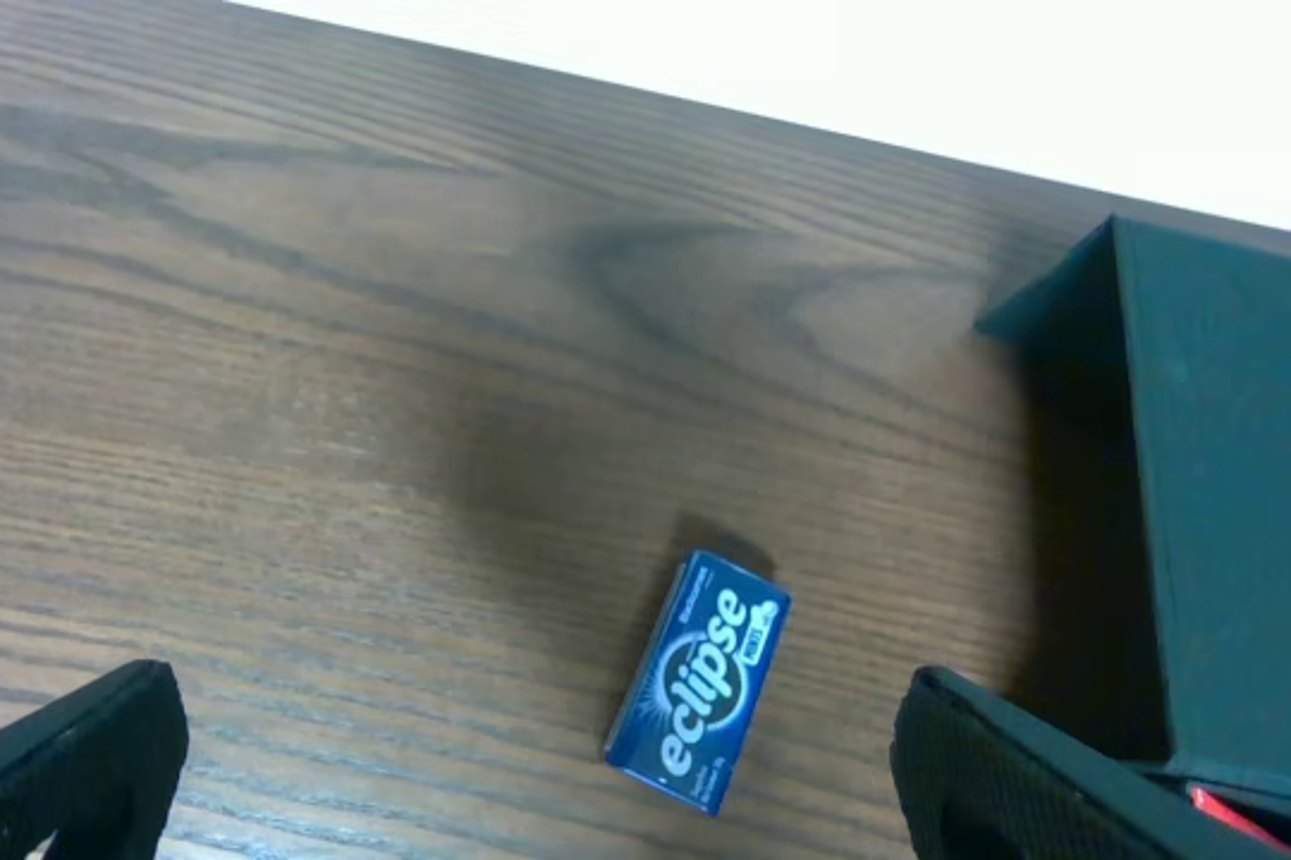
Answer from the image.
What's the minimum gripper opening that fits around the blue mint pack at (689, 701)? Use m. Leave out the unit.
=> 0.039
